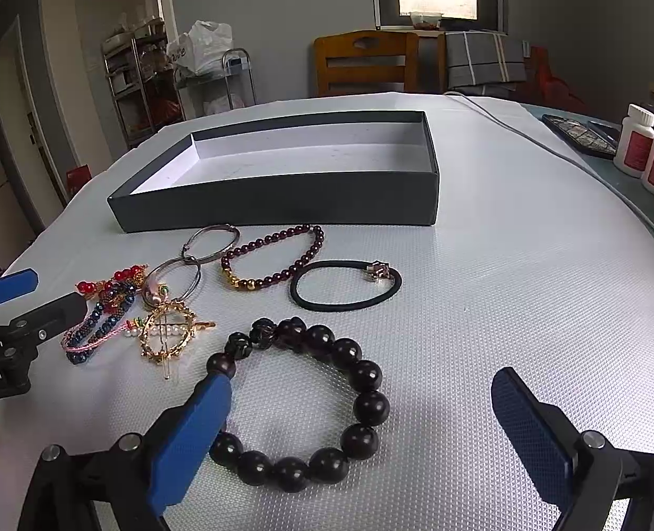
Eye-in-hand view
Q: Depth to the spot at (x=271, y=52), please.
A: 1.154 meters
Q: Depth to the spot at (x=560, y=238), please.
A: 0.193 meters
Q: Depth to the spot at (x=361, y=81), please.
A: 1.133 meters
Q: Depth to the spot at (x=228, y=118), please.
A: 0.591 meters
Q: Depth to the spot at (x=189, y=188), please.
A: 0.234 meters
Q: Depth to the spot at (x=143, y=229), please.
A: 0.276 meters
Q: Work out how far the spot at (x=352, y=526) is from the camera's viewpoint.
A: 0.089 meters
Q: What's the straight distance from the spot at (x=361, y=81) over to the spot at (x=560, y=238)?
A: 1.177 meters
